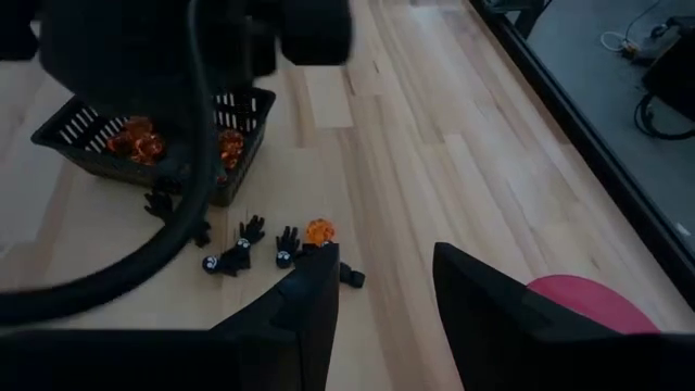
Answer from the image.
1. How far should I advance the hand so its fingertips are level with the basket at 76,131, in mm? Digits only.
193
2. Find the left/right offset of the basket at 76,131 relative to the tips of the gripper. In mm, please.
239 to the left
